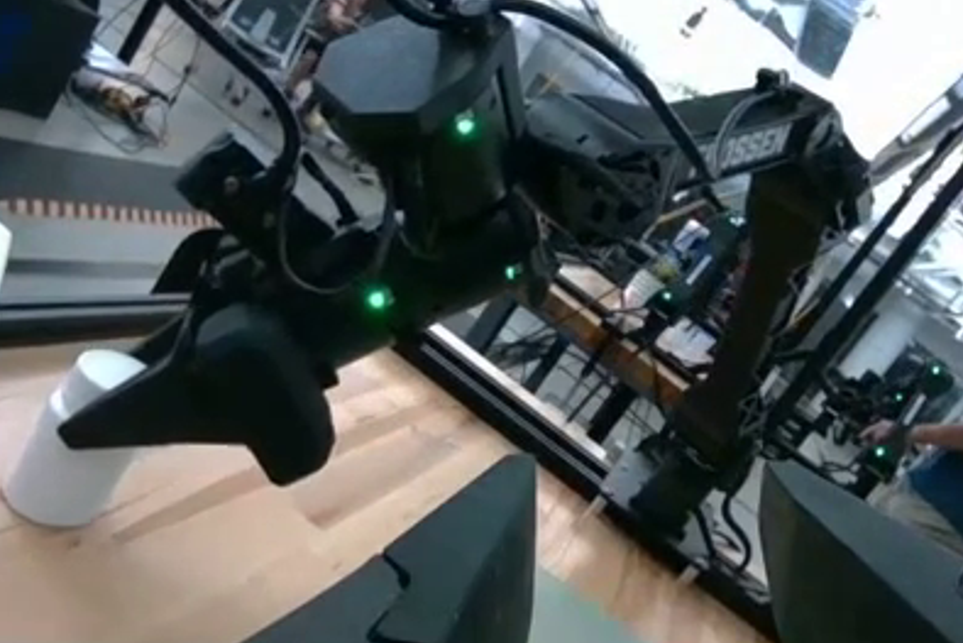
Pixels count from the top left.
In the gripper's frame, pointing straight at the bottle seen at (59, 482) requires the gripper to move down.
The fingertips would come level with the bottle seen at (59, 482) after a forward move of 191 mm.
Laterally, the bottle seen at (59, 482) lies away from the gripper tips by 229 mm to the left.
